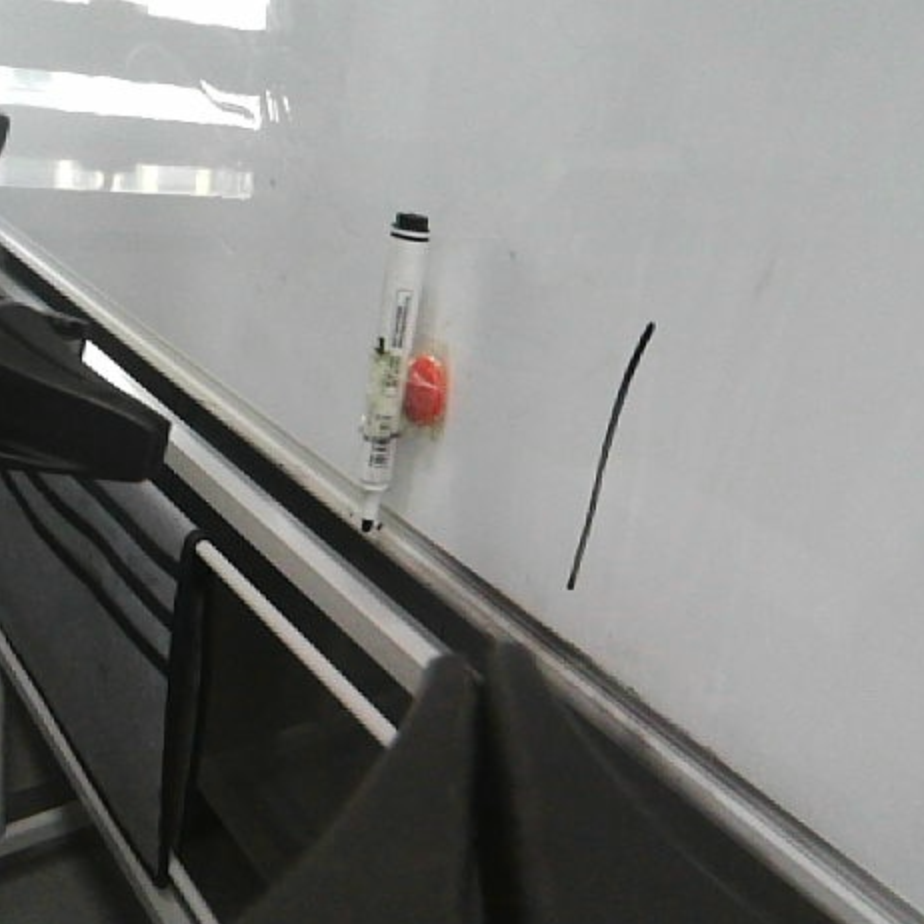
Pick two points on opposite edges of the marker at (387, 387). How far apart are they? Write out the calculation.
Physical size ≈ 13.6 cm
Endpoints: (366, 531), (413, 215)
Apparent size = sqrt((413 - 366)^2 + (531 - 215)^2) = 319 px
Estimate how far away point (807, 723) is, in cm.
29.1
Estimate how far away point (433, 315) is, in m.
0.401
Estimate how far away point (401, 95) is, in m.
0.401
